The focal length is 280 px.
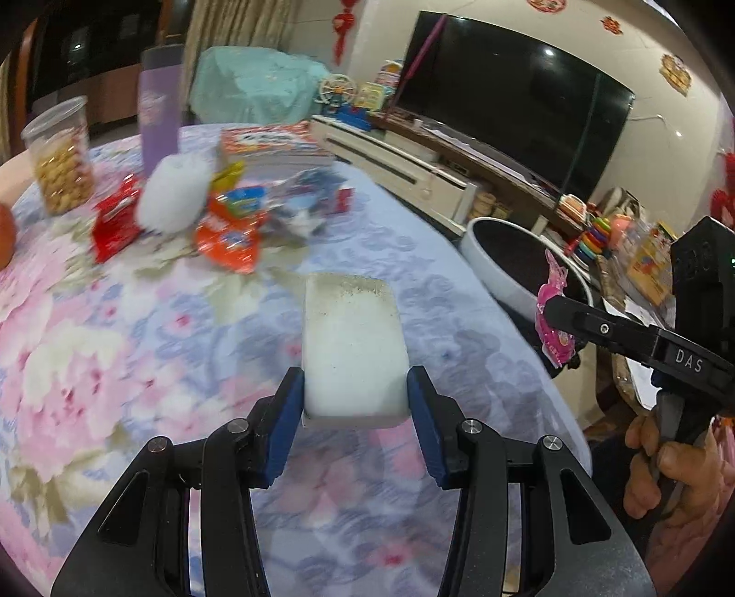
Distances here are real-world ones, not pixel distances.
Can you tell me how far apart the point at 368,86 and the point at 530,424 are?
1916 mm

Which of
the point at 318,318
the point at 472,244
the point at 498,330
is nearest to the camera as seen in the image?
the point at 318,318

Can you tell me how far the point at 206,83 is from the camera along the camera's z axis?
4.640ft

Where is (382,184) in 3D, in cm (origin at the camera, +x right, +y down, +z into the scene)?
(16.0, -64.2, 145.7)

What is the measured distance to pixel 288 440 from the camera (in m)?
0.09

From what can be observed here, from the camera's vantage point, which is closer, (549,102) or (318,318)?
(318,318)

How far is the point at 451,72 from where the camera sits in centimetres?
103.8

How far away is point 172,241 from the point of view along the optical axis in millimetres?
215

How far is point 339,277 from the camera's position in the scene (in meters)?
0.15

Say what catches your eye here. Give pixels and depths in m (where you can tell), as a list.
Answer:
- white sponge block (352,340): 0.125 m
- floral tablecloth (115,349): 0.138 m
- wrapper (561,348): 0.127 m
- TV (519,97): 0.889 m
- bin (519,256): 0.393 m
- cookie jar (61,155)

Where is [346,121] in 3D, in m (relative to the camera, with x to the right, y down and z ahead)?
(-0.045, -1.131, 1.518)

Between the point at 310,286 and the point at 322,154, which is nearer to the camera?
the point at 310,286

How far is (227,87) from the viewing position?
1334 millimetres

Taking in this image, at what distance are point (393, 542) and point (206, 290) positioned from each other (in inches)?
8.04

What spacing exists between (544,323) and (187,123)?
2.68m

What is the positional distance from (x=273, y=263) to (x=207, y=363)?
0.329 feet

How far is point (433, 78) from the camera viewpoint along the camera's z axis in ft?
3.65

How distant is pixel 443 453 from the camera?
0.07m
